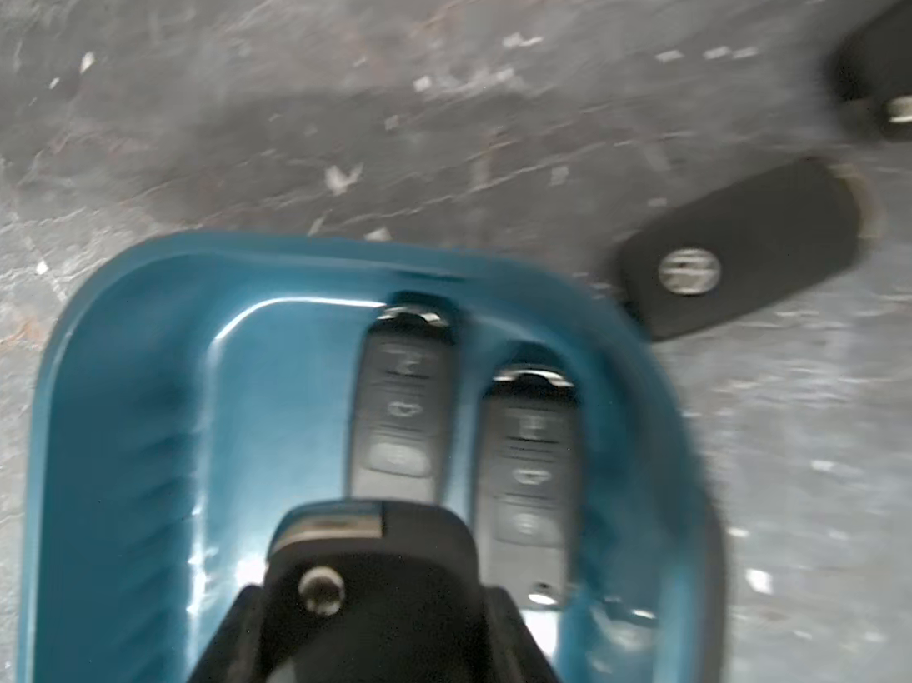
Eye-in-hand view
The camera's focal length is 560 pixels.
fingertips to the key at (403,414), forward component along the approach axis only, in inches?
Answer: 3.1
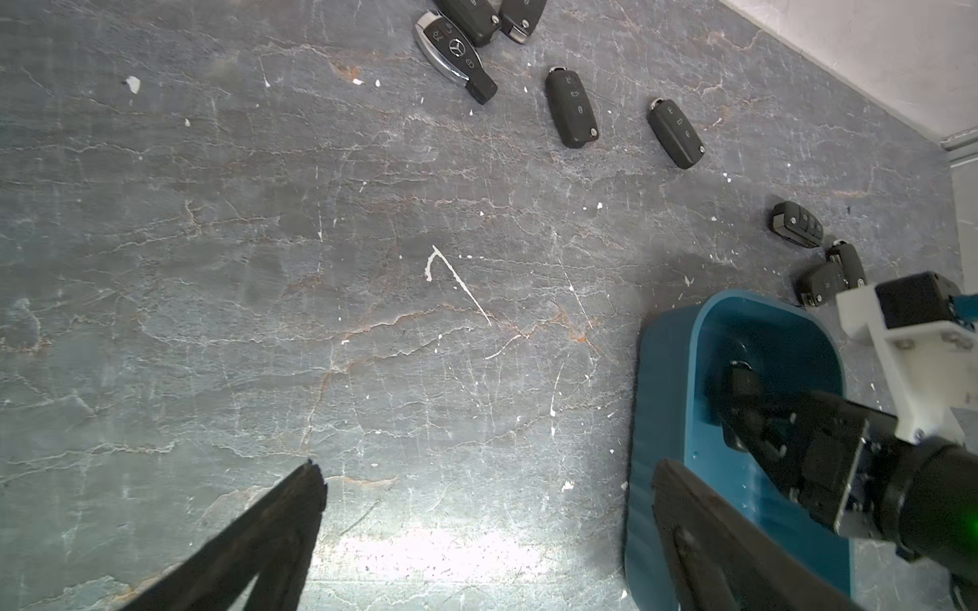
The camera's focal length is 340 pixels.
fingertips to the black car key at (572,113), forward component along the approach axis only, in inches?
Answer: 10.2
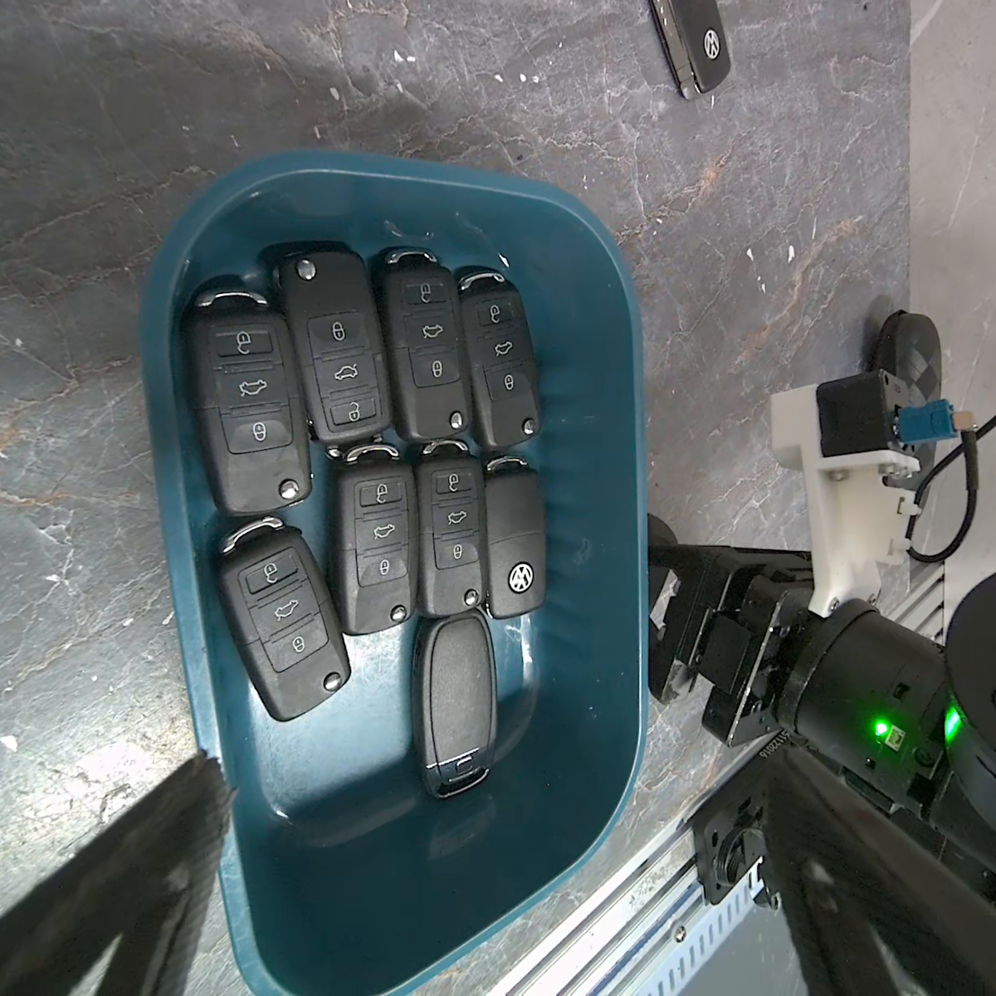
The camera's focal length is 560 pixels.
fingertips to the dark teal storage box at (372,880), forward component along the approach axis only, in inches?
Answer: 2.7
